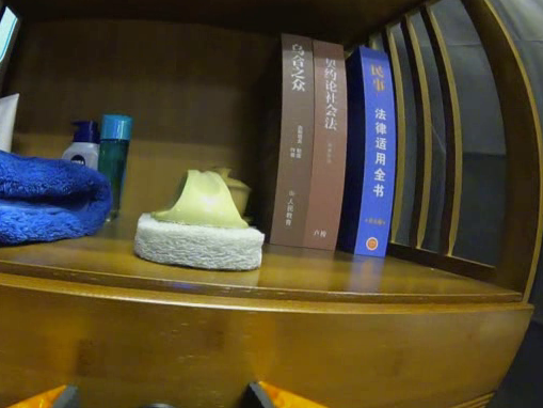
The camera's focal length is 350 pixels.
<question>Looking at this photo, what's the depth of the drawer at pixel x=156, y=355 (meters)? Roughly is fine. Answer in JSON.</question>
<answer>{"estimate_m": 0.12}</answer>
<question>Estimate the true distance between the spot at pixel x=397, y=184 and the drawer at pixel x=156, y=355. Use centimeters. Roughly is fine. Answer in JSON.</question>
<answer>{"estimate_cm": 36}</answer>
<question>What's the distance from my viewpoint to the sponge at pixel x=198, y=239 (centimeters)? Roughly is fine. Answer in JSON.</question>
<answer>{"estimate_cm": 18}</answer>
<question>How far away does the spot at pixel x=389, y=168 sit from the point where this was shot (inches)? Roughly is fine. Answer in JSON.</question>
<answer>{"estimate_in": 15}</answer>
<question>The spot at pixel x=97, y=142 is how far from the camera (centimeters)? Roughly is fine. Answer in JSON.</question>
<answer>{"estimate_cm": 39}</answer>
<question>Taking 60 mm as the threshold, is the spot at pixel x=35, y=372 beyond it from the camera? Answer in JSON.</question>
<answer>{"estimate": true}</answer>
